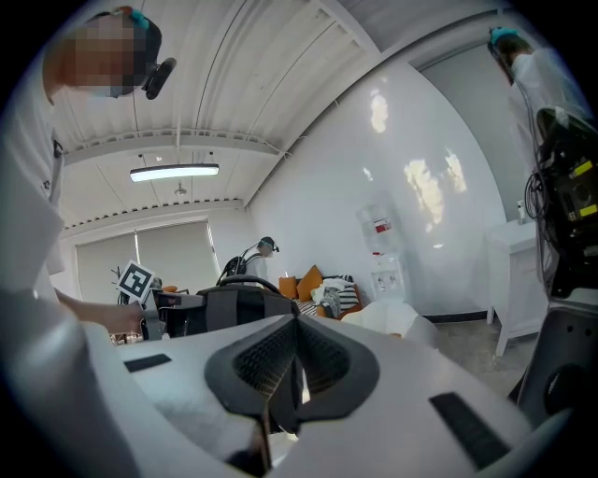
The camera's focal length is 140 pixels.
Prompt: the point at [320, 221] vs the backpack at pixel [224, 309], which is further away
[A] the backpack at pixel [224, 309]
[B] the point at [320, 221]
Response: [B]

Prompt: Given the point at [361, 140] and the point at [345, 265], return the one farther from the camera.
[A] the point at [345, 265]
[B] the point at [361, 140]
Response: [A]

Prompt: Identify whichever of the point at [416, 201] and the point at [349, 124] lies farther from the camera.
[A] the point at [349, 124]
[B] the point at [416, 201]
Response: [A]

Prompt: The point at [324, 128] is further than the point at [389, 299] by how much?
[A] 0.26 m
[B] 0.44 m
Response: [B]

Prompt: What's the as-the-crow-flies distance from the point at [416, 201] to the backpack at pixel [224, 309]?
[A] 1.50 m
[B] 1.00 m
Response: [A]

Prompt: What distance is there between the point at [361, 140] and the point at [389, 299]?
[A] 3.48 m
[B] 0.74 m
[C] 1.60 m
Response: [C]

